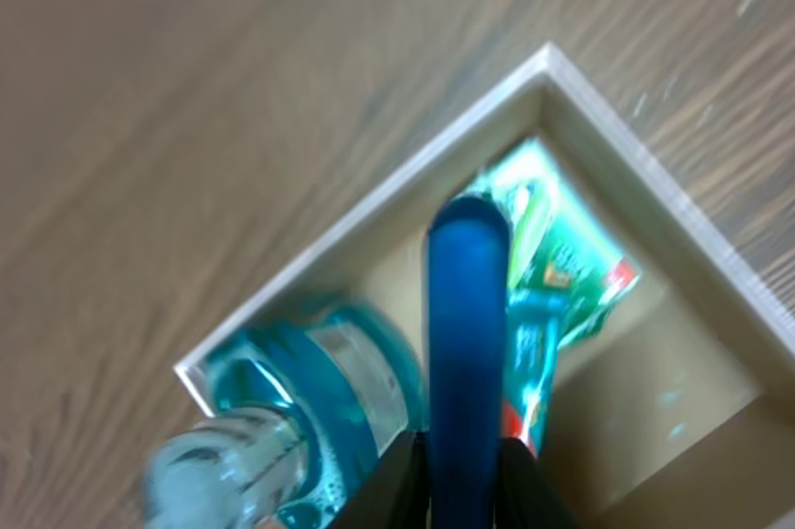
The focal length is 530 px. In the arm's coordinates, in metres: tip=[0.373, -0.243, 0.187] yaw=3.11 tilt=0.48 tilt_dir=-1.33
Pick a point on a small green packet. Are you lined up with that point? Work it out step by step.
Small green packet: at (566, 257)
Going straight down, the gripper lands at: (452, 458)
Error right in the picture ~ 0.031 m
Error up in the picture ~ 0.041 m
Picture right, in the arm's axes = (cos(yaw), sin(yaw)) = (cos(3.11), sin(3.11)) = (-1.000, 0.032)
Picture up, in the arm's axes = (-sin(yaw), cos(yaw)) = (-0.032, -1.000)
Move = error right * picture right + error up * picture up = 0.031 * (-1.000, 0.032) + 0.041 * (-0.032, -1.000) = (-0.032, -0.040) m
Target = tip + move = (0.373, -0.243) + (-0.032, -0.040) = (0.341, -0.283) m
Length of the move = sqrt((-0.032)**2 + (-0.040)**2) = 0.051 m
Lined up (within 0.02 m)? 0.051 >= 0.02, so no
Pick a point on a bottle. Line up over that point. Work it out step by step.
Bottle: at (315, 384)
Going straight down, the gripper lands at: (452, 458)
Error right in the picture ~ -0.057 m
Error up in the picture ~ -0.004 m
Picture right, in the arm's axes = (cos(yaw), sin(yaw)) = (cos(3.11), sin(3.11)) = (-1.000, 0.032)
Picture up, in the arm's axes = (-sin(yaw), cos(yaw)) = (-0.032, -1.000)
Move = error right * picture right + error up * picture up = -0.057 * (-1.000, 0.032) + (-0.004) * (-0.032, -1.000) = (0.057, 0.002) m
Target = tip + move = (0.373, -0.243) + (0.057, 0.002) = (0.430, -0.241) m
Length of the move = sqrt(0.057**2 + 0.002**2) = 0.057 m
Lined up already (within 0.02 m)? 0.057 >= 0.02, so no
